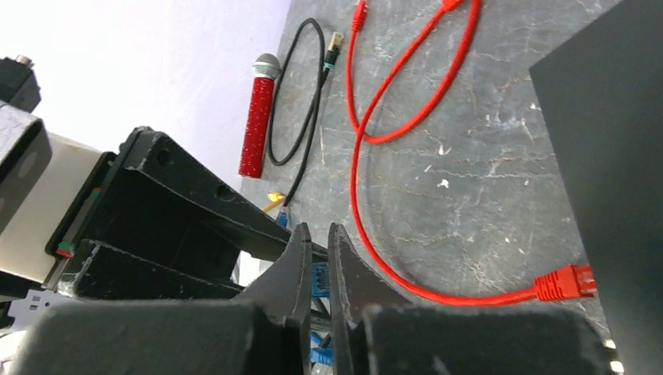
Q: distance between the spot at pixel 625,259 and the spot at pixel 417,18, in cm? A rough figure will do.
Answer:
~26 centimeters
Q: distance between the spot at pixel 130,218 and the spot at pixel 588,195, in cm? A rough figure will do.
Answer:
~19 centimeters
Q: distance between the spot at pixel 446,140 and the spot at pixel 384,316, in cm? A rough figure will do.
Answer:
~25 centimeters
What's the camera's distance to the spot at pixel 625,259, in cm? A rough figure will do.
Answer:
~14 centimeters
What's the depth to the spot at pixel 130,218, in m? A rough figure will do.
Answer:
~0.17 meters
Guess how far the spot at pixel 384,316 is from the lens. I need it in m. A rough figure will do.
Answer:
~0.03 meters
